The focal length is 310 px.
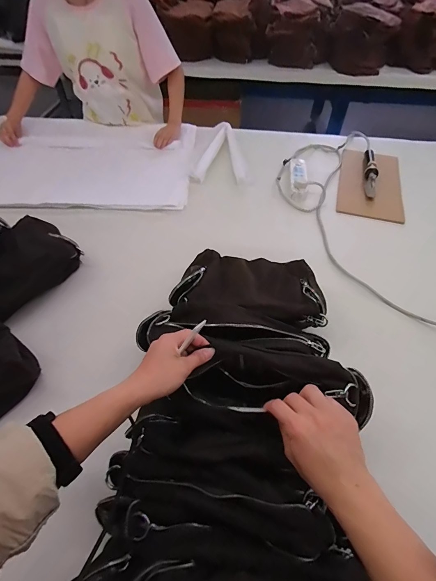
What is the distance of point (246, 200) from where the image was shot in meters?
0.96

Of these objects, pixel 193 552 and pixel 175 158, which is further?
pixel 175 158

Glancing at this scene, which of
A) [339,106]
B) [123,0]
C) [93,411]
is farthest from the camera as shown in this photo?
[339,106]

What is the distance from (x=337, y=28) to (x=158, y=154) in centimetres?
173.1

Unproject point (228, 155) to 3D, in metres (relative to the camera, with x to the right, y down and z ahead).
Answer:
(0.035, -0.469, 1.085)

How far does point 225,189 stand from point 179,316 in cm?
60.3

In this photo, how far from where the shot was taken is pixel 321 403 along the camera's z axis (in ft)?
1.16

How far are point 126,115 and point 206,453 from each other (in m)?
1.26

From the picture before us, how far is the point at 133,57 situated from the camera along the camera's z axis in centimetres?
108.7

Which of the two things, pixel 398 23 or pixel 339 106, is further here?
pixel 339 106

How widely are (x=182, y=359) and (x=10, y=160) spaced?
3.438 ft

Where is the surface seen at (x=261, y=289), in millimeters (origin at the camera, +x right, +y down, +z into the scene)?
(86, -1, 620)

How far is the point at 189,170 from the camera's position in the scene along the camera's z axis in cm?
102.4

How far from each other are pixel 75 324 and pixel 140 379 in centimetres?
36.9

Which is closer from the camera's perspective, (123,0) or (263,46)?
(123,0)

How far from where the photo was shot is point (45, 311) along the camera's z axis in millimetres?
672

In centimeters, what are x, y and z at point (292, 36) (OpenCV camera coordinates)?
(47.7, -162.5, 200.4)

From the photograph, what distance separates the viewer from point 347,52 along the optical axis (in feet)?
6.56

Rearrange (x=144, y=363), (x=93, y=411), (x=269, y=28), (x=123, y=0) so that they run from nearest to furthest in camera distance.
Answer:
(x=93, y=411)
(x=144, y=363)
(x=123, y=0)
(x=269, y=28)

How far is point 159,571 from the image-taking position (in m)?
0.33

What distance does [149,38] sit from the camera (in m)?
1.09

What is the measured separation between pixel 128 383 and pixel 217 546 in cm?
20.5

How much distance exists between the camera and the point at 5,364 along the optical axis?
52.0 cm
